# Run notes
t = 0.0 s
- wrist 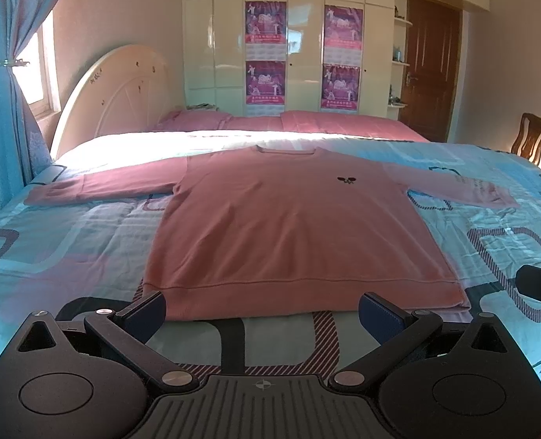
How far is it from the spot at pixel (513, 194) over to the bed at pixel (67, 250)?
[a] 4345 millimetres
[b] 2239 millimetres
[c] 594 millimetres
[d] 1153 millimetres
[d] 1153 millimetres
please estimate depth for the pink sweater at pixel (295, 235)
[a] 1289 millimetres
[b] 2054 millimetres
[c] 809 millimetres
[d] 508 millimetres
[d] 508 millimetres
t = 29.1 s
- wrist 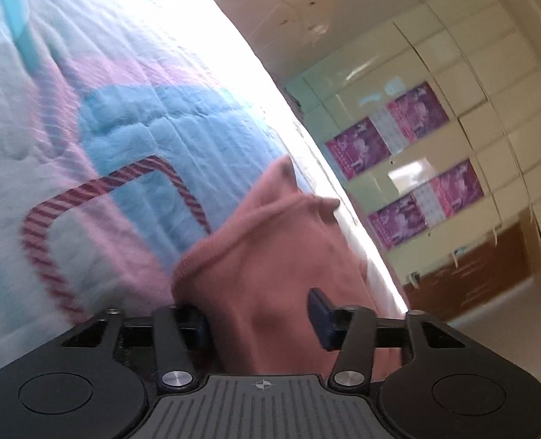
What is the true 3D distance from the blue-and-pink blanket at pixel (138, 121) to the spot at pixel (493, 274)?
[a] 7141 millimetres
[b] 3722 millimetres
[b] 3722 millimetres
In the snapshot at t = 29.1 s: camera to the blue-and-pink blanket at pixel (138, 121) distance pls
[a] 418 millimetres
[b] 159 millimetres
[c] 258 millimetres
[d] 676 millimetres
[b] 159 millimetres
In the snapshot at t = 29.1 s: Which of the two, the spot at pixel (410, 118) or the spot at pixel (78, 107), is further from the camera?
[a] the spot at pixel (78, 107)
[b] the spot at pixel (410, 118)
[b] the spot at pixel (410, 118)
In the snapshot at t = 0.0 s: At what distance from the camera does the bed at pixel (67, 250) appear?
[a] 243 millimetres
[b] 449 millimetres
[b] 449 millimetres
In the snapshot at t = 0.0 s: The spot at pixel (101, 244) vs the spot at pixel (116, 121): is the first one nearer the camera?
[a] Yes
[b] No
[a] Yes
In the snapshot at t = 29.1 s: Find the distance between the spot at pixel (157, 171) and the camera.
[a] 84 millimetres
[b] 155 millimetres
[b] 155 millimetres
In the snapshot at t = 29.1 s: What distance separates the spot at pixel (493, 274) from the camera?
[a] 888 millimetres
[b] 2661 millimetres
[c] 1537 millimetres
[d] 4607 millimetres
[b] 2661 millimetres
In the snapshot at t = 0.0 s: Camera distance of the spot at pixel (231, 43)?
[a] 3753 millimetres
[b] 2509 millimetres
[b] 2509 millimetres
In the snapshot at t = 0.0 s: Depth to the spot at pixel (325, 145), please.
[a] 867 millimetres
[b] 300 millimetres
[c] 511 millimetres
[a] 867 millimetres
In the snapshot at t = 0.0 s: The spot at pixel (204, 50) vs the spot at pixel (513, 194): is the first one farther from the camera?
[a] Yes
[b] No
[a] Yes
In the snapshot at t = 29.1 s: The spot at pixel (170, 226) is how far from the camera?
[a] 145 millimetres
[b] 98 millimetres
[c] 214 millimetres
[a] 145 millimetres
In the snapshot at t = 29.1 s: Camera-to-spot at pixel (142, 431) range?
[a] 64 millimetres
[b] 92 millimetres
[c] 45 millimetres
[c] 45 millimetres
